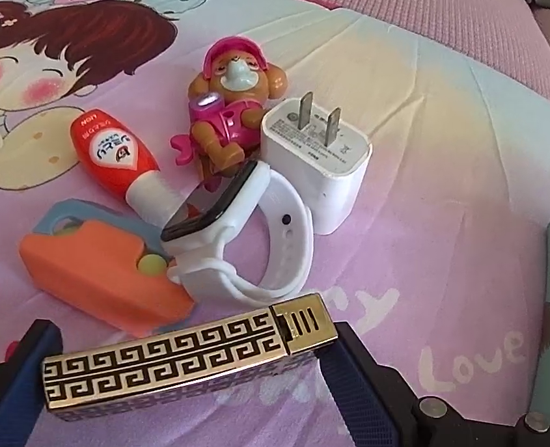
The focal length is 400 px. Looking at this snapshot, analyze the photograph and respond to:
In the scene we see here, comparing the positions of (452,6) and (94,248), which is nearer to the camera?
(94,248)

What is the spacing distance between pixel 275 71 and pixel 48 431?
0.188m

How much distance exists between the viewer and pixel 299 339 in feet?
0.345

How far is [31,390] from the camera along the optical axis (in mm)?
80

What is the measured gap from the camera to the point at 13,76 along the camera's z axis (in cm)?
21.0

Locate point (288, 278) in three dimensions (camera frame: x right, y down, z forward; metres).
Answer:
(0.005, 0.020, 0.145)

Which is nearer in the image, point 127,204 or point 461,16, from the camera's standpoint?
point 127,204

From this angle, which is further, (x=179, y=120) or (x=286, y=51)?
(x=286, y=51)

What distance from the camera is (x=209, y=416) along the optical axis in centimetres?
12.2

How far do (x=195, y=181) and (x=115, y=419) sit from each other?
0.107m

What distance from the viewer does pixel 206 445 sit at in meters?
0.115

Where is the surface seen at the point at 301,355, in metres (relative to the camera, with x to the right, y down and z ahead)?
(0.008, 0.036, 0.106)

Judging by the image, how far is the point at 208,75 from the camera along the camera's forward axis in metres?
0.188

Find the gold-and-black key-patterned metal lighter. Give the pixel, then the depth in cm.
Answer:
(187, 359), 9.6 cm

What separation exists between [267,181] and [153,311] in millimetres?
56

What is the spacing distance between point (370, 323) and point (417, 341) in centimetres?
2.1

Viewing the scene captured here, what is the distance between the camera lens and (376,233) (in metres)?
0.172

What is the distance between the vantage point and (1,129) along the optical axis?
18.8 centimetres
